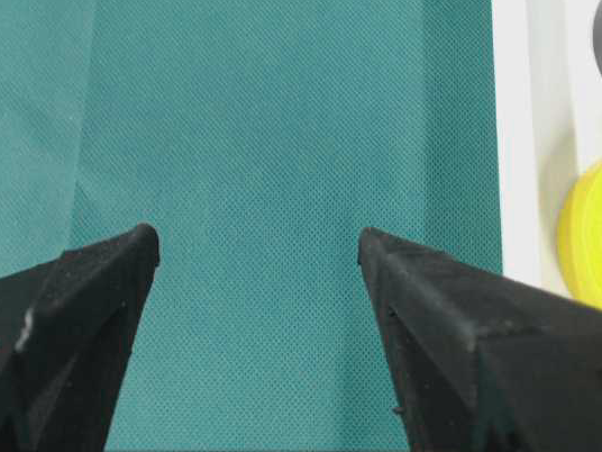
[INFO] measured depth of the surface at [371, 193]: 25 cm
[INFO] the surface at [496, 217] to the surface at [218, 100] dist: 10 cm
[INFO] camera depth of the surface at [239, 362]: 24 cm
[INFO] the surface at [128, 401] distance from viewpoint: 23 cm
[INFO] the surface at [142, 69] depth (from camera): 25 cm
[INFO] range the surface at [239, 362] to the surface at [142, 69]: 11 cm
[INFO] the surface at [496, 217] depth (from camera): 25 cm
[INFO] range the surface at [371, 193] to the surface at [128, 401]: 11 cm
